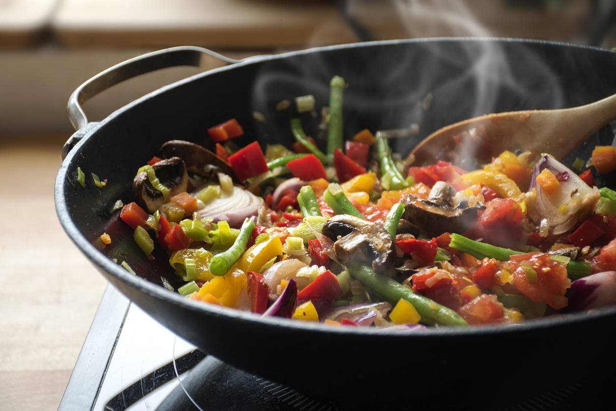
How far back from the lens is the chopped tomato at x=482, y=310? I'd estimate 370 millimeters.
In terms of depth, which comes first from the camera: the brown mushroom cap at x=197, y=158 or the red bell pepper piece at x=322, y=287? The red bell pepper piece, by the look of it.
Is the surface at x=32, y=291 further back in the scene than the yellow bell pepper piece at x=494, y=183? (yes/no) yes
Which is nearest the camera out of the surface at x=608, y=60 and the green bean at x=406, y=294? The nearer one is the green bean at x=406, y=294.
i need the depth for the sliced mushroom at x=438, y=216 Close to 421 millimeters.
